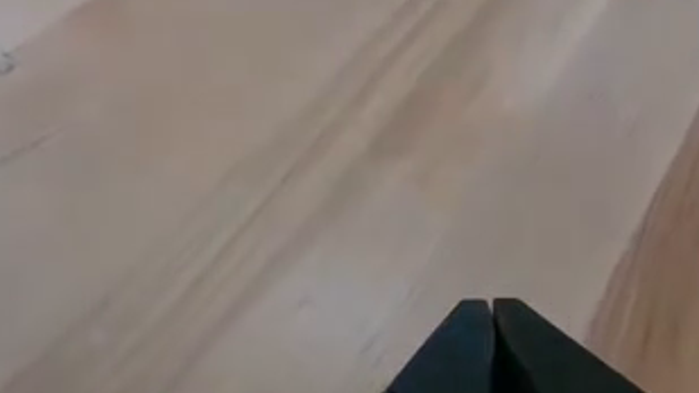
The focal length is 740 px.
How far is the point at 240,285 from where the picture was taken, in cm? 15.0 centimeters
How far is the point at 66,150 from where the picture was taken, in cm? 14.8 centimeters
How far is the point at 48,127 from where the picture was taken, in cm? 14.8 centimeters
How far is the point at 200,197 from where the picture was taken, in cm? 15.4 centimeters
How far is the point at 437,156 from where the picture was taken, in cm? 17.9 centimeters
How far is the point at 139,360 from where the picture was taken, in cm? 13.8 centimeters
